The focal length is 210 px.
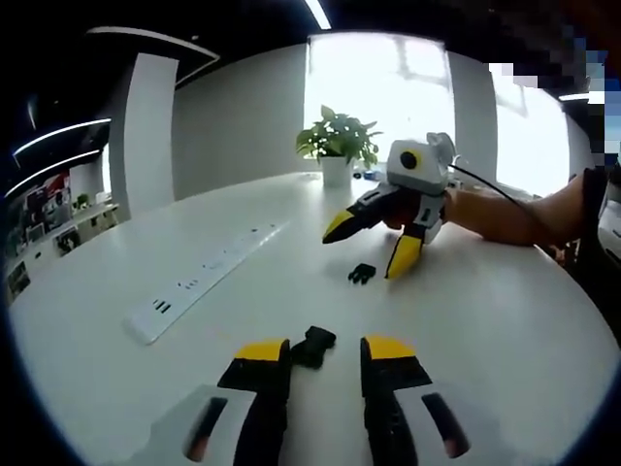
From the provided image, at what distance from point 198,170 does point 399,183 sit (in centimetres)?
287.2

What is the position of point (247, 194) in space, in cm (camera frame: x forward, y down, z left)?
(70.5, -18.4, 26.5)

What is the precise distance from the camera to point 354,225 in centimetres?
24.8

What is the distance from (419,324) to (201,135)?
3007 mm

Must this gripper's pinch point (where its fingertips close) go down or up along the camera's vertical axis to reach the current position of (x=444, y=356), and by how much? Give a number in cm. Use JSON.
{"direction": "down", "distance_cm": 2.8}

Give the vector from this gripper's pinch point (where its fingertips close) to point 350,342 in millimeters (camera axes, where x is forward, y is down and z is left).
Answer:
(8, 18, -24)

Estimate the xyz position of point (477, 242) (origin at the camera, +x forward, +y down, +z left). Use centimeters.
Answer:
(30.5, -0.5, -29.6)

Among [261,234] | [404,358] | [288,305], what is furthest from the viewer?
[261,234]

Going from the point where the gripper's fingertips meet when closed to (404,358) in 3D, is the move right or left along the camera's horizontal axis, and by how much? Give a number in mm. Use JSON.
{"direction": "right", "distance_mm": 42}

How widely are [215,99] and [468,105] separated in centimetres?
307.8

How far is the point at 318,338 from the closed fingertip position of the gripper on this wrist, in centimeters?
1.3

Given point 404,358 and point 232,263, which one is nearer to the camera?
point 404,358

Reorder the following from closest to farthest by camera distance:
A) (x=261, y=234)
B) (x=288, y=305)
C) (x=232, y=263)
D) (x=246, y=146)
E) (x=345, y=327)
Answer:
(x=345, y=327)
(x=288, y=305)
(x=232, y=263)
(x=261, y=234)
(x=246, y=146)

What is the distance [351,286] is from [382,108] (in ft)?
7.716

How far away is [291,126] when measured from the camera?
203.9 cm

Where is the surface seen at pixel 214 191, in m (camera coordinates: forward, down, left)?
(0.839, -0.245, 0.486)

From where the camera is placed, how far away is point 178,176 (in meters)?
2.372

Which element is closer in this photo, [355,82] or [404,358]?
[404,358]

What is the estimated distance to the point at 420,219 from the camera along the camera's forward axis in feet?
0.684

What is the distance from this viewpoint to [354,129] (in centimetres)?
78.7

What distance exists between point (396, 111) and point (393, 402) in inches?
97.10

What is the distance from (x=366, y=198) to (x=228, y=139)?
254.9cm

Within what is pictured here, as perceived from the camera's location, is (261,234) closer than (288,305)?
No

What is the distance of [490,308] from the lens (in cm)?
14.6

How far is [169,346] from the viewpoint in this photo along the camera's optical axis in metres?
0.110

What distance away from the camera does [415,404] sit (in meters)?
0.048

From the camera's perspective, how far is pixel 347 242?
0.297 metres
